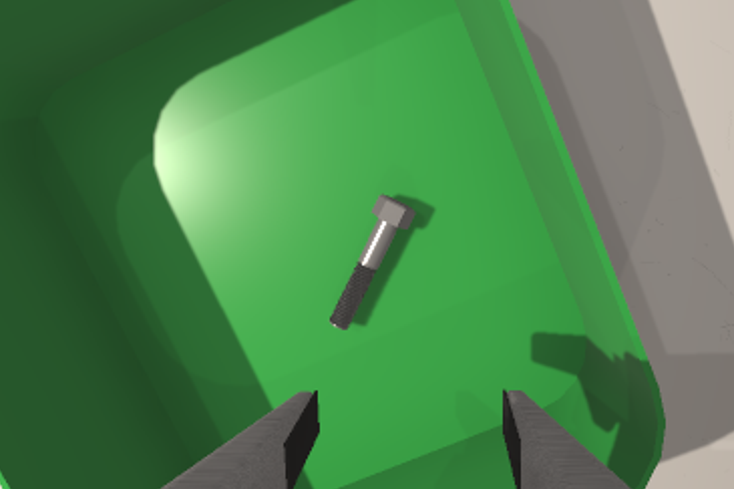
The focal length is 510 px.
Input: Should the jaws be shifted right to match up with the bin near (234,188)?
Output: no
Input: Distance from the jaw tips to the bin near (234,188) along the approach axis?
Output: 9.6cm or so.
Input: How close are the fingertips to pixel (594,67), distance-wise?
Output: Something like 16.9cm.
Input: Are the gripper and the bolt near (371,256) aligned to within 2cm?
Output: no
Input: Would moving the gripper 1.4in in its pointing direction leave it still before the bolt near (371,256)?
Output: yes
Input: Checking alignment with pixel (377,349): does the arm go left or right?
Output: Easy: left.
